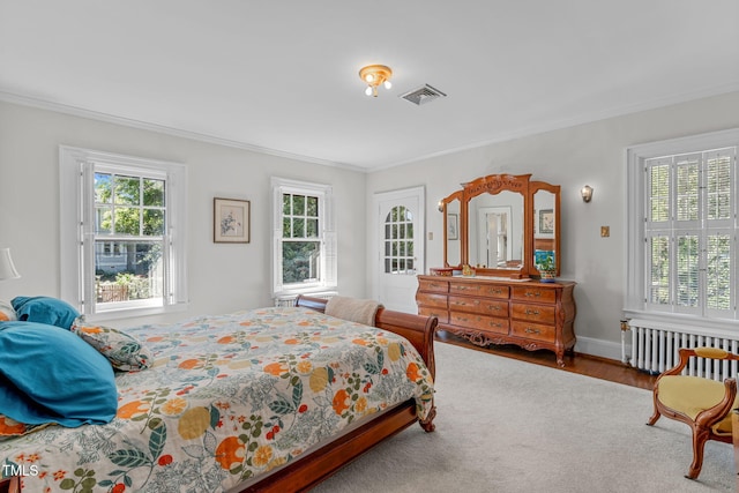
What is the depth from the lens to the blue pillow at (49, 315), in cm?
193.5
